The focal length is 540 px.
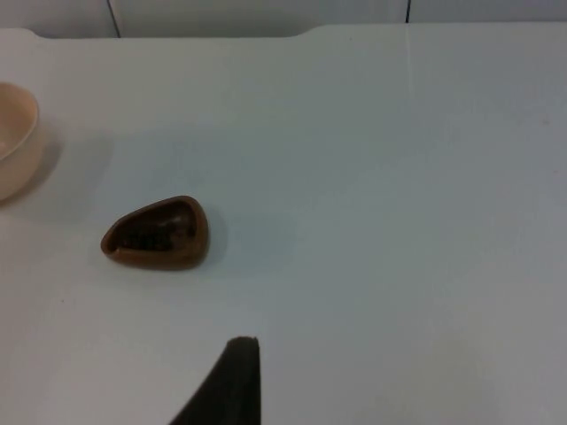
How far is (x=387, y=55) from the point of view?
68.0 cm

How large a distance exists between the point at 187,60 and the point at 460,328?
0.476 metres

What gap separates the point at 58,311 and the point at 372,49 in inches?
19.07

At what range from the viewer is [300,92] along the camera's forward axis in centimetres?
64.0

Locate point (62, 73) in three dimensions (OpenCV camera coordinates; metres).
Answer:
(-0.279, -0.196, 0.691)

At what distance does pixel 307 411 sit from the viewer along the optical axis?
0.392 meters

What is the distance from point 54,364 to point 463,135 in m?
0.449

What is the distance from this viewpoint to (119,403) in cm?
40.5

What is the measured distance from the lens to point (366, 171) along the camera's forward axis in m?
0.548

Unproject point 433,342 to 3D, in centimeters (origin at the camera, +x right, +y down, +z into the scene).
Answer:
(11.7, 8.9, 42.1)

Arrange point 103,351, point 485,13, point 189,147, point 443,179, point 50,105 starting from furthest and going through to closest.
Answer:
point 485,13 → point 50,105 → point 189,147 → point 443,179 → point 103,351

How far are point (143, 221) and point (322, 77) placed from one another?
0.968 ft

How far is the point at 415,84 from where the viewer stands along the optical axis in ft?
2.091

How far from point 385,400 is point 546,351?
0.129 m

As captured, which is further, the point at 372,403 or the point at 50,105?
the point at 50,105

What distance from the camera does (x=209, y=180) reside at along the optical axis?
552mm

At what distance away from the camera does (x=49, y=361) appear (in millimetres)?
430

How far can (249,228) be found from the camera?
0.507 metres

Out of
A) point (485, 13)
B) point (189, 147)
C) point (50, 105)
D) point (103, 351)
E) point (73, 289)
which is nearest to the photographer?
point (103, 351)

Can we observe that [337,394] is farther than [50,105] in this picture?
No

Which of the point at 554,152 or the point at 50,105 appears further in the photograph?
the point at 50,105

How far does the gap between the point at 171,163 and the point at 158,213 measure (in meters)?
0.089

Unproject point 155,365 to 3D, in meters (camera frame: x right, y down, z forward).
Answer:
(-0.099, 0.107, 0.423)
